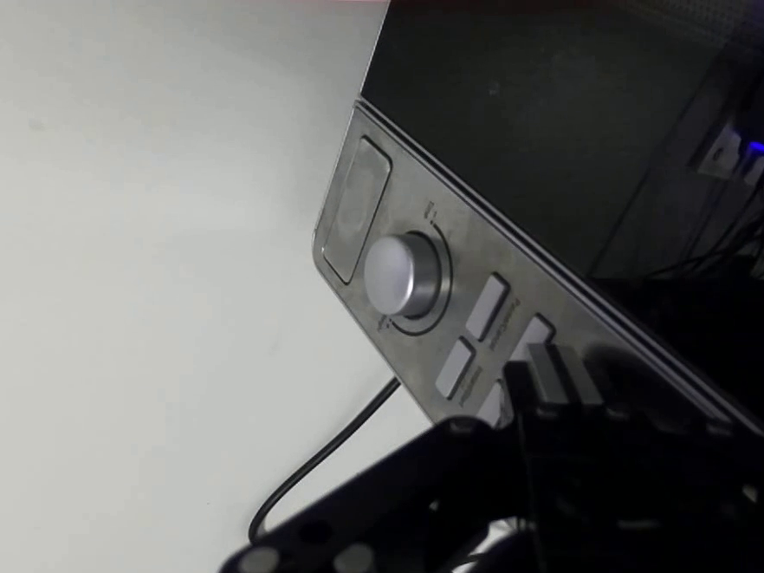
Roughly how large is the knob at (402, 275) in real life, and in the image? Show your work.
True span ≈ 3.0 cm
Edge pixels: (402, 234), (402, 317)
Span in the image = 317 - 234 = 83 px
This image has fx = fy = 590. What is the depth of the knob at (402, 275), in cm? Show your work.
Depth = focal length × true span / span in the image = 590 × 3.0 / 83 = 21.3 cm
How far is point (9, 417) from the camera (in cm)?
26.8
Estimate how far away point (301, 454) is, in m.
0.412
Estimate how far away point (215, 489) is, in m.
0.384
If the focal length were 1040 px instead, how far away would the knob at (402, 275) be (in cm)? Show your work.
Depth = focal length × true span / span in the image = 1040 × 3.0 / 83 = 37.6 cm
